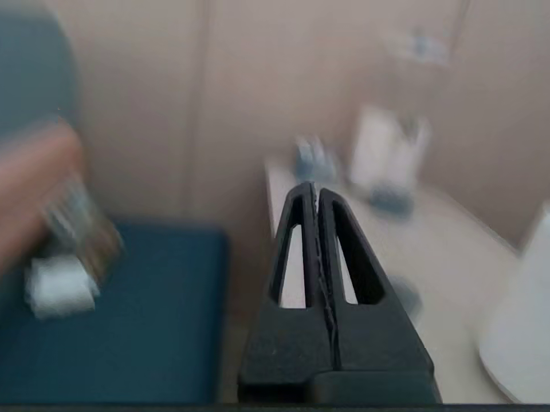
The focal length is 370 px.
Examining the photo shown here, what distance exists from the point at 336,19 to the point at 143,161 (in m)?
0.79

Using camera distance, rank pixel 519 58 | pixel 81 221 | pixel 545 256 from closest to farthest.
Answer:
pixel 545 256 < pixel 81 221 < pixel 519 58

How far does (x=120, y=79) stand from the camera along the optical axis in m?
1.19

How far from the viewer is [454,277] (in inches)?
30.12

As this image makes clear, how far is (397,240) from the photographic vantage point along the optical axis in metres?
0.88

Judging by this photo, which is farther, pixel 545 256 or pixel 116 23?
pixel 116 23

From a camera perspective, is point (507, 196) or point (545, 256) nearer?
point (545, 256)

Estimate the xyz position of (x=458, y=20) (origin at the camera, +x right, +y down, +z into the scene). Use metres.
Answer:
(0.586, -0.596, 1.193)

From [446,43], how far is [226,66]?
0.72 m

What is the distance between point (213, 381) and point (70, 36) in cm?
105.4

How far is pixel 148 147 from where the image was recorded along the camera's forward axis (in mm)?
1295

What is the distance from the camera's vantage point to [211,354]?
0.84 metres

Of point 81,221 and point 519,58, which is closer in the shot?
point 81,221

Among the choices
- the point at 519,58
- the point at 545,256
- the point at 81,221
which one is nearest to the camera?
the point at 545,256

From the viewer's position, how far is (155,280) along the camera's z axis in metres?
1.05

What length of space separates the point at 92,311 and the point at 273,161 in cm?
75.6

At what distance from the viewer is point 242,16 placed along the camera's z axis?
1.15m

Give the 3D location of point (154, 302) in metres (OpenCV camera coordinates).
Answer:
(-0.310, 0.251, 0.962)

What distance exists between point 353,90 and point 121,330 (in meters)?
1.01

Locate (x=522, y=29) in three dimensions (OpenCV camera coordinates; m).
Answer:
(0.809, -0.579, 1.216)

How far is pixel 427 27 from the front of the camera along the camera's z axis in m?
1.20

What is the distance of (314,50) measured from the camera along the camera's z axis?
120.8cm

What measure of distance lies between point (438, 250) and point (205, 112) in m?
0.84
